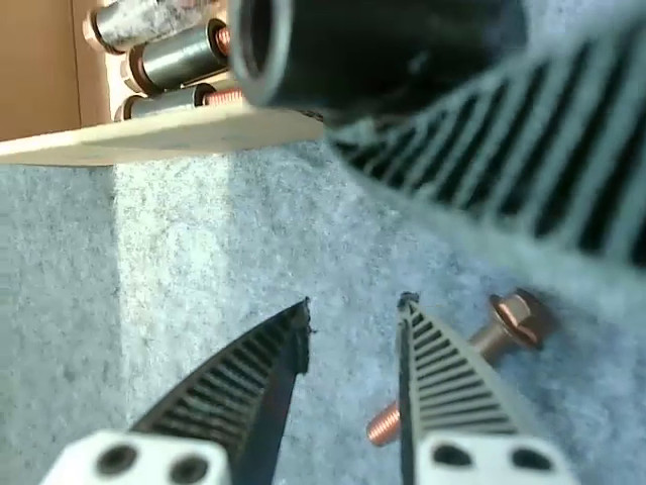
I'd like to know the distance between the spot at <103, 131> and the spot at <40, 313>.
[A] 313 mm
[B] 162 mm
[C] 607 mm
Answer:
[B] 162 mm
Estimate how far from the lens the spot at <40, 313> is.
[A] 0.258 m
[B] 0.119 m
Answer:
[A] 0.258 m
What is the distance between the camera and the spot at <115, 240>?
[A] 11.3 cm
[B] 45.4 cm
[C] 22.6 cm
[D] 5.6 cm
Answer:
[C] 22.6 cm
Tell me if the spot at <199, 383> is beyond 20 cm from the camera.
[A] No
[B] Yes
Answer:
[A] No
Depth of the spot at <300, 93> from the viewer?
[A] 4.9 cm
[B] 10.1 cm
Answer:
[A] 4.9 cm
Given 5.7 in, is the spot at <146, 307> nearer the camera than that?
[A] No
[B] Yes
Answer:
[A] No
